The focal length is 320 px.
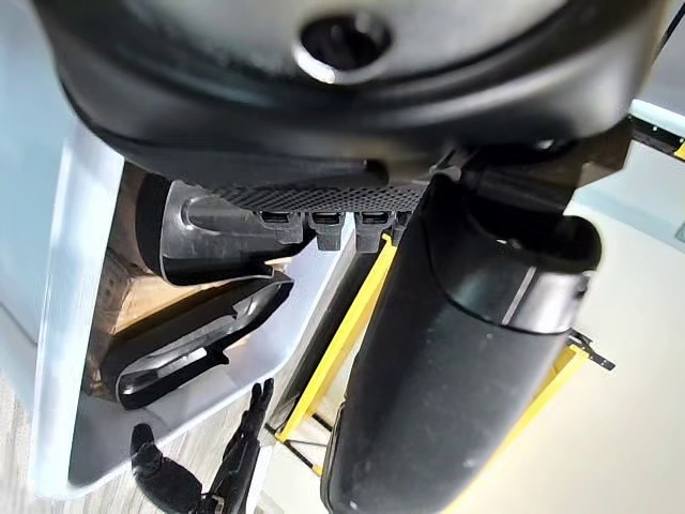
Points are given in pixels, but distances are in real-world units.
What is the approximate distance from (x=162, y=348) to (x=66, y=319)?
0.547 ft

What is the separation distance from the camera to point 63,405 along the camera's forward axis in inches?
10.10

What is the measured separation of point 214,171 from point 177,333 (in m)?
0.40

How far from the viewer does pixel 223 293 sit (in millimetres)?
464

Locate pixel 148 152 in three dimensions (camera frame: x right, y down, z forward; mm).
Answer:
(-36, -20, 56)

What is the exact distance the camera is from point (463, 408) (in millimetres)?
64

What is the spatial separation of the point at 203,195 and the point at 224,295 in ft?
0.64

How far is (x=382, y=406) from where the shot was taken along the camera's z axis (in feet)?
0.22

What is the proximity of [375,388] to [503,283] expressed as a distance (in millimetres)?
35

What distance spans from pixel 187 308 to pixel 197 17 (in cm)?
45.0

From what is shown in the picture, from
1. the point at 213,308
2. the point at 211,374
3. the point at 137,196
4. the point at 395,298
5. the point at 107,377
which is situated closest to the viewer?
the point at 395,298

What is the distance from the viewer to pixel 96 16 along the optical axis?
0.04 meters

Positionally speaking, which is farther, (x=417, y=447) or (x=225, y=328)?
(x=225, y=328)

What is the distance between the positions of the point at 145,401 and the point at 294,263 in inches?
11.51

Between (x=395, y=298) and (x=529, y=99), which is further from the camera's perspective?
(x=395, y=298)

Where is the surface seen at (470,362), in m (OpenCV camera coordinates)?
(0.021, 0.017, 0.059)

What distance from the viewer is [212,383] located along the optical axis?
51.7 centimetres

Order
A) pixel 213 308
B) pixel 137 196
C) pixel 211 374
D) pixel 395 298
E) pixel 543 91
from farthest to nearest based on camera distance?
1. pixel 211 374
2. pixel 213 308
3. pixel 137 196
4. pixel 395 298
5. pixel 543 91

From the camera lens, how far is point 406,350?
62 mm

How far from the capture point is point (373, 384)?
69 millimetres

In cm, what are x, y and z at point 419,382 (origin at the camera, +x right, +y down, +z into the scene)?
(1.2, 2.1, 6.2)

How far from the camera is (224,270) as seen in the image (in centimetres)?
38.7
